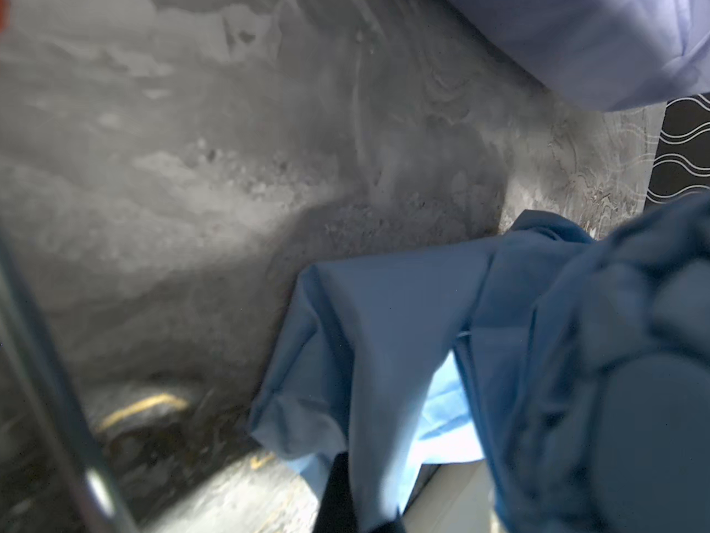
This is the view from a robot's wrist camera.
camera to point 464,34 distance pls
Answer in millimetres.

127 millimeters

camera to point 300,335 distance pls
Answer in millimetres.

91 millimeters

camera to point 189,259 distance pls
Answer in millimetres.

73 millimeters

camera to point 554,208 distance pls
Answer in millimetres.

235 millimeters

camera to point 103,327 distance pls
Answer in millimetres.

65 millimeters

